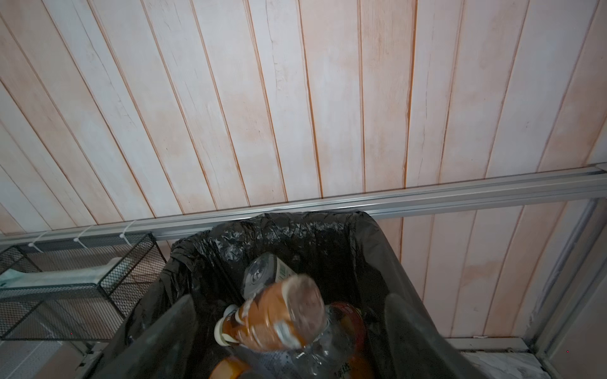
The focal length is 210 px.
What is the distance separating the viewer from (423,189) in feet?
1.102

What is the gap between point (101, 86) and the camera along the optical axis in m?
0.338

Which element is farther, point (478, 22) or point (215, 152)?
point (215, 152)

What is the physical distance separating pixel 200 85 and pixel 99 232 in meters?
0.339

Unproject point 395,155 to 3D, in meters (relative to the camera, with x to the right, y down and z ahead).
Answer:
(0.172, -0.046, 0.338)

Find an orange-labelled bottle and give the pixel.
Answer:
(272, 318)

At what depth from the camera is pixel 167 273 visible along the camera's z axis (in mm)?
283

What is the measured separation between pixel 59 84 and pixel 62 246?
0.976 feet

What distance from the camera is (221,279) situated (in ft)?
1.094

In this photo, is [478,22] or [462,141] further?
[462,141]

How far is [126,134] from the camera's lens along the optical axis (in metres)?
0.370

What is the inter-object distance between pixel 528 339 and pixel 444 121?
52.8 centimetres

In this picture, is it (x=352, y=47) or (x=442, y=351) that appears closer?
(x=442, y=351)

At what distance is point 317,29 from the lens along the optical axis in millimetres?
278

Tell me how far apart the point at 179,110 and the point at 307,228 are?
0.271 meters

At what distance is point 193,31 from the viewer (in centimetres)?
29.5

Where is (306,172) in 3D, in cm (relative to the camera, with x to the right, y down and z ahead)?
(3.1, -2.3, 36.9)

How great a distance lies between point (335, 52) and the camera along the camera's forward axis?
287 millimetres
